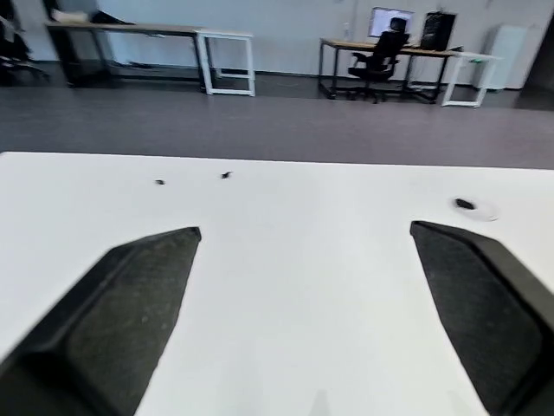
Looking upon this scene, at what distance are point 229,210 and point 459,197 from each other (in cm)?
37.1

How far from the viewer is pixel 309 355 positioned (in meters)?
0.22

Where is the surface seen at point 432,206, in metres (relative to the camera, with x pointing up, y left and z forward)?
(0.023, -0.231, 0.409)

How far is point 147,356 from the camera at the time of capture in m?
0.07

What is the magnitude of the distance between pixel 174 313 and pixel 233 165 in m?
0.42

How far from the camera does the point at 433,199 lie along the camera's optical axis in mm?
425

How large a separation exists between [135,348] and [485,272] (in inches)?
3.35

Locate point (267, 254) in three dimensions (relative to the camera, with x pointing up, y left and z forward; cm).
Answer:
(-3.9, 2.0, 31.0)

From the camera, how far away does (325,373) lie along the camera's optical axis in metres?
0.21

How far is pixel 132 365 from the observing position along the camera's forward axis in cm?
6.1

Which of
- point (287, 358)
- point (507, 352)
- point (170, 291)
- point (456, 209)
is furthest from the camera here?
point (456, 209)

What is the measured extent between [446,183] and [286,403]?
1.459ft

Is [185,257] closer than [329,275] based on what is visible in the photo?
Yes

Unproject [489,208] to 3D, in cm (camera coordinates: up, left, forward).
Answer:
(2.0, -32.0, 41.0)

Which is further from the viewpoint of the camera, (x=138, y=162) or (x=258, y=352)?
(x=138, y=162)

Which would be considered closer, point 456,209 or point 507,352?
point 507,352

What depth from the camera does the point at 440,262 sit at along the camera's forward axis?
79 mm

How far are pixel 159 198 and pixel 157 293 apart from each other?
1.164 ft

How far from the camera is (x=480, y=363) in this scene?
64mm

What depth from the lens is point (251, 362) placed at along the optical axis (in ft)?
0.69

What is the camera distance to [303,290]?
27.0 cm

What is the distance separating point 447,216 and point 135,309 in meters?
0.43

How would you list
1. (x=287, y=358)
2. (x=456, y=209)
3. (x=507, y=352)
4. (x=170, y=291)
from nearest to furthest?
(x=507, y=352)
(x=170, y=291)
(x=287, y=358)
(x=456, y=209)
